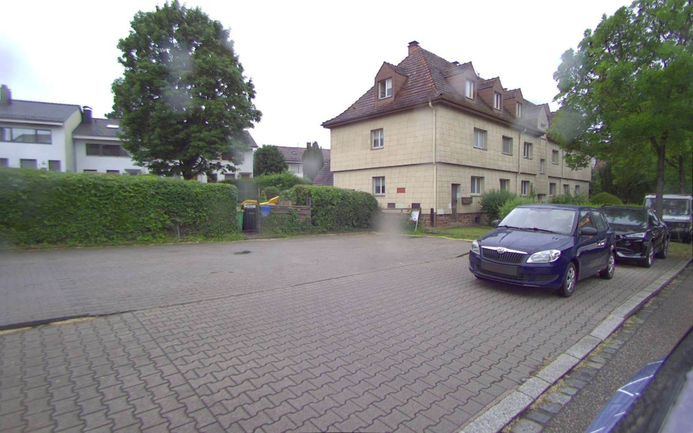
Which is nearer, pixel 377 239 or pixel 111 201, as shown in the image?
pixel 111 201

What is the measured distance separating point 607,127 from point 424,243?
26.5 ft

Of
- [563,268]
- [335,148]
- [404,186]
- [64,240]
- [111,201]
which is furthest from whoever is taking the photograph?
[335,148]

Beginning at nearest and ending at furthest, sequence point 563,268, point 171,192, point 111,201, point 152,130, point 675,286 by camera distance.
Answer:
point 563,268, point 675,286, point 111,201, point 171,192, point 152,130

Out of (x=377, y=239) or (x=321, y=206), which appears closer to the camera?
(x=377, y=239)

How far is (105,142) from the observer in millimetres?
37914

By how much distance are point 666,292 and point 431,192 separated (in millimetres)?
11904

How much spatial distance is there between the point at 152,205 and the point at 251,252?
13.8ft

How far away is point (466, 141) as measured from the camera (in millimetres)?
19267

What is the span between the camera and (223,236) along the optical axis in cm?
1278

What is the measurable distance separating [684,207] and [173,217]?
21.5m

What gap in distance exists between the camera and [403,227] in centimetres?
1781

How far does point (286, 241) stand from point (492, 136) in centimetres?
1477

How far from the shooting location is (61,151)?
1323 inches

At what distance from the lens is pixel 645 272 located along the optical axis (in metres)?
8.07

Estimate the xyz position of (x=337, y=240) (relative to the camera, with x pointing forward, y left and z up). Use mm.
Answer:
(13351, 155, -991)

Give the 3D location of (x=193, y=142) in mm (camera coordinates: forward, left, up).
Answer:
(25699, 10666, 4812)

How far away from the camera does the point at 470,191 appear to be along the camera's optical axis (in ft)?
65.6

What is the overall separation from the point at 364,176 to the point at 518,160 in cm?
1088

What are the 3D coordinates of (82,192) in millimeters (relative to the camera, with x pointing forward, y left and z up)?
(10271, 7447, 554)

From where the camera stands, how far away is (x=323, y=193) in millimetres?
16393

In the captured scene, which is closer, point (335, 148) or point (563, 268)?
point (563, 268)

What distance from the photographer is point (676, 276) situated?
26.4 ft
